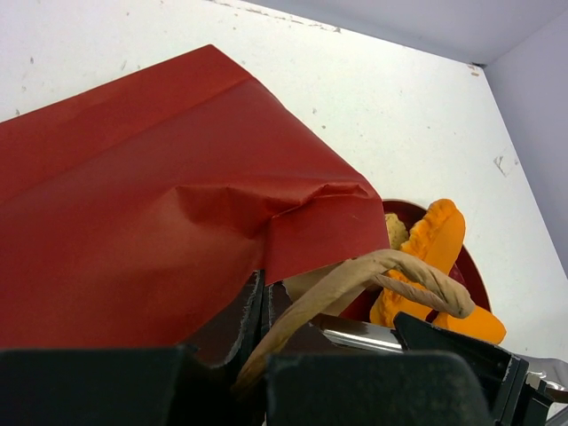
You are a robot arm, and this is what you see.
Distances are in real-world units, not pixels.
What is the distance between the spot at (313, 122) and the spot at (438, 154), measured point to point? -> About 27.0 centimeters.
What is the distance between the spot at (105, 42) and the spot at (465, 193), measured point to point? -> About 60.4 centimeters.
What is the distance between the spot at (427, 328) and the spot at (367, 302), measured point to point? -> About 18.3 centimeters.
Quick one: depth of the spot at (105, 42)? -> Somewhere near 39.0 centimeters.
